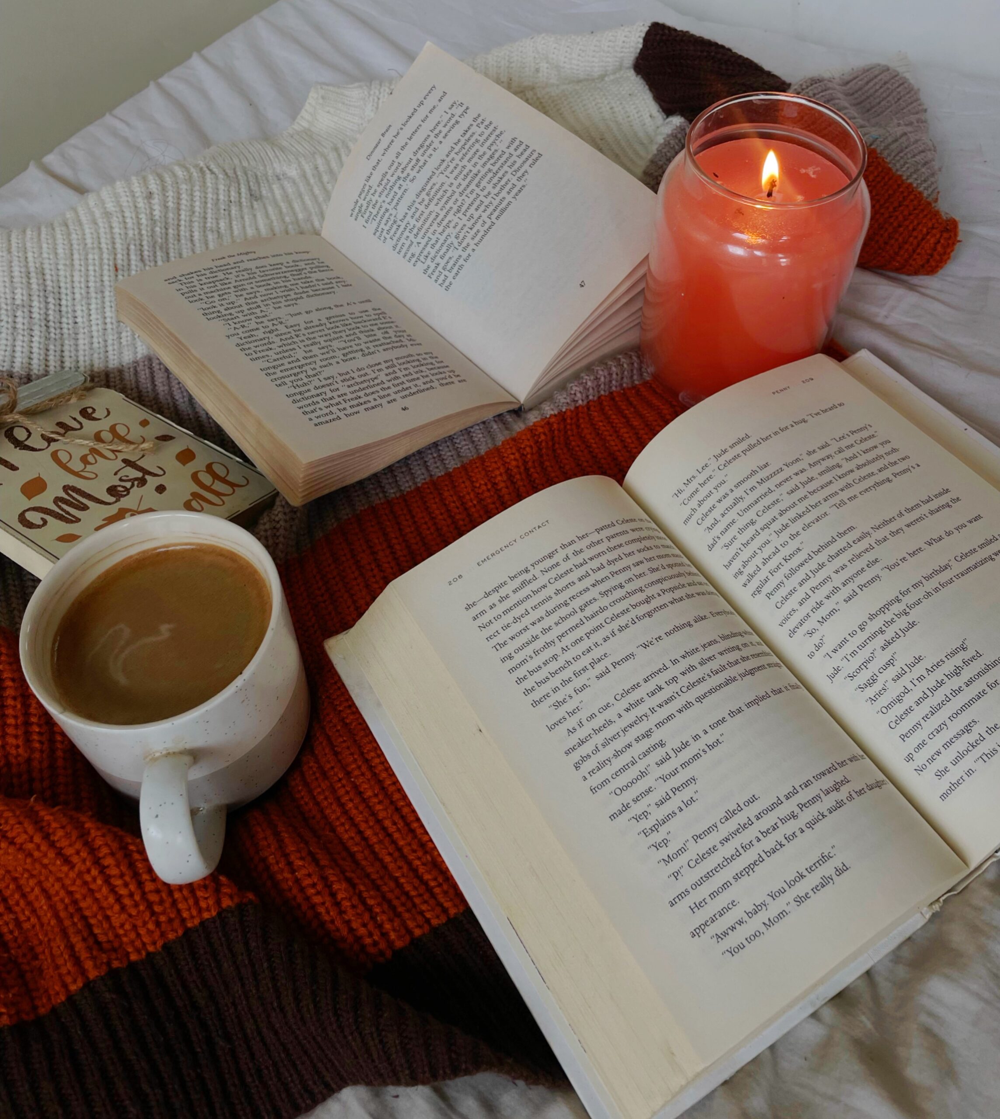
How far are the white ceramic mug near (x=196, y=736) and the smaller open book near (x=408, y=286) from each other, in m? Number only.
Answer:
0.250
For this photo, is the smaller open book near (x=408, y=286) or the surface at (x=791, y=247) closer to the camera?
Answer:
surface at (x=791, y=247)
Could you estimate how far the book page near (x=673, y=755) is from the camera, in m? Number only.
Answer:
0.384
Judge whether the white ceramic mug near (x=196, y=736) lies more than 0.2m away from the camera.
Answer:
Yes.
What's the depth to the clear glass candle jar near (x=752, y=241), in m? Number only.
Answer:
0.460
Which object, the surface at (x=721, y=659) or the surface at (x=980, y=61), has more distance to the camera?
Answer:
surface at (x=980, y=61)
